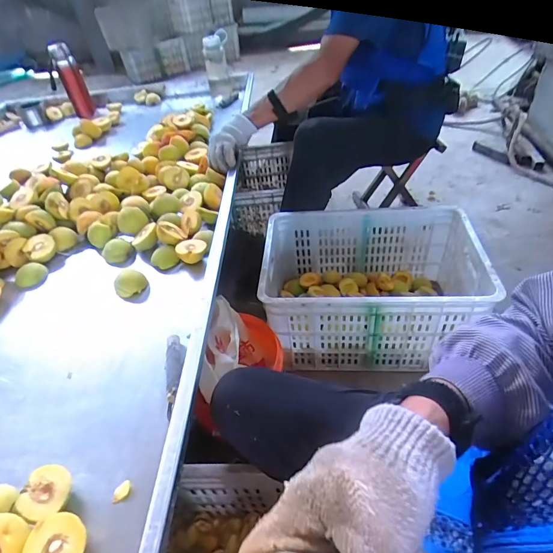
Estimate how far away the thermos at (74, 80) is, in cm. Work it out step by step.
Opposite edges: (53, 42), (84, 118)
True span parallel to the image plane ≈ 30.4 cm
Span in pixels = √((84 − 53)² + (118 − 42)²) = 82 px
Focal length ≈ 380 px
Depth = focal length × true span / span in pixels = 380 × 30.4 / 82 = 140.9 cm
